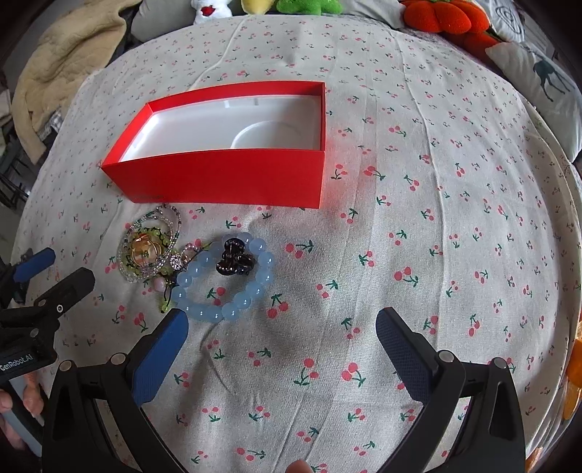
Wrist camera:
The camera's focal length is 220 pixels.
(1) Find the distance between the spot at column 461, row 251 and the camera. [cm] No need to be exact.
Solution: about 14 cm
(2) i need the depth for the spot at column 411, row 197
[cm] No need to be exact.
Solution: about 16 cm
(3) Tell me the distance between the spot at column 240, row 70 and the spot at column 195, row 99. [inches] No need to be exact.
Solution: about 5 in
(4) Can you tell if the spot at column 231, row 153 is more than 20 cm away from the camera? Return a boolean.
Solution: false
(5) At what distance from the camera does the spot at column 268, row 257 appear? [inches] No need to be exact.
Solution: about 6 in
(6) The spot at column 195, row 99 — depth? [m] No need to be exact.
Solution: about 0.17 m
